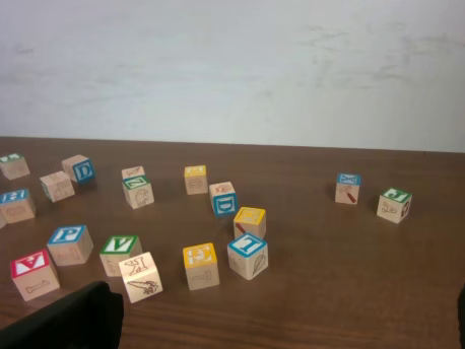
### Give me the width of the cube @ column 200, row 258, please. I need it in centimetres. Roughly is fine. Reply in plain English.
The cube @ column 200, row 258 has a width of 3 centimetres.

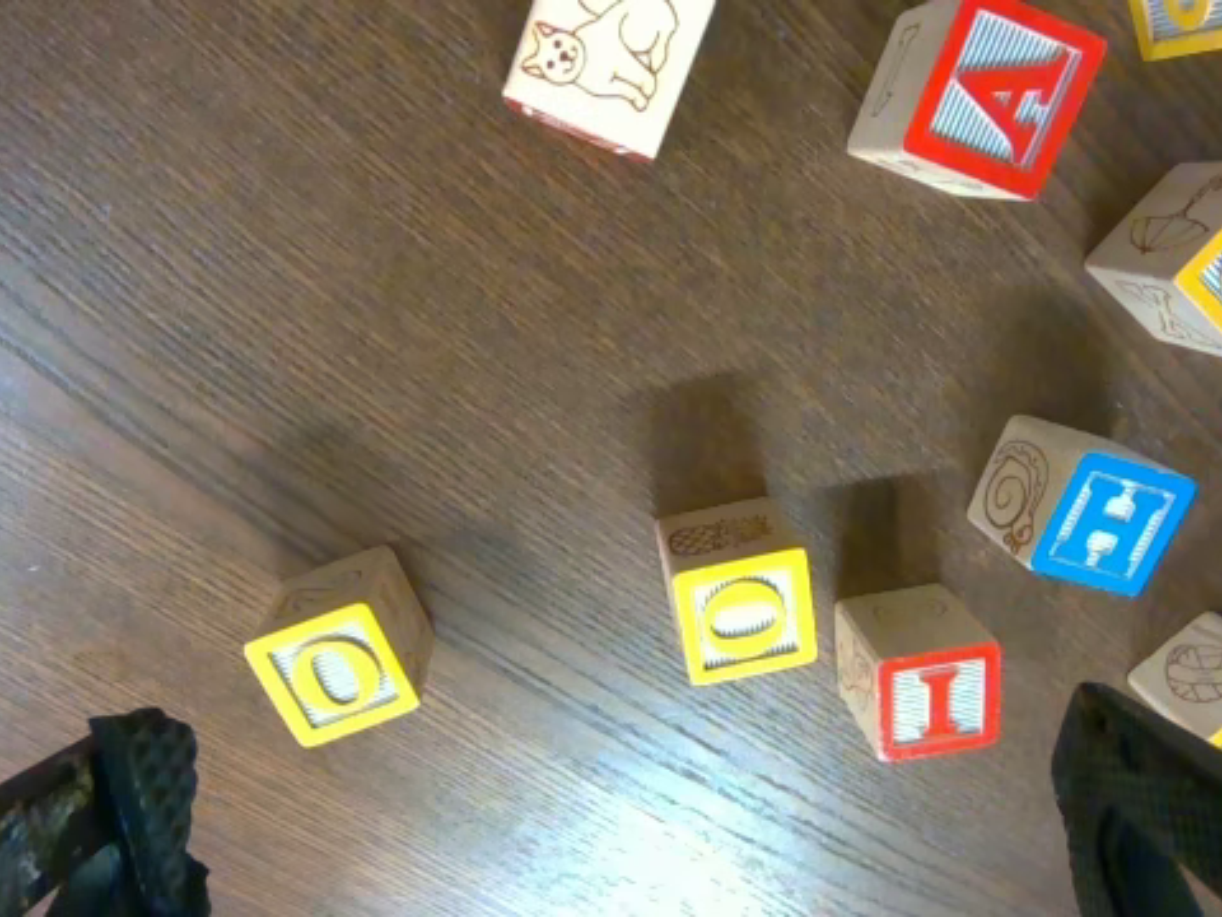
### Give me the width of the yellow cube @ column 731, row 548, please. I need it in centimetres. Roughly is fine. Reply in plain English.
The yellow cube @ column 731, row 548 has a width of 3 centimetres.

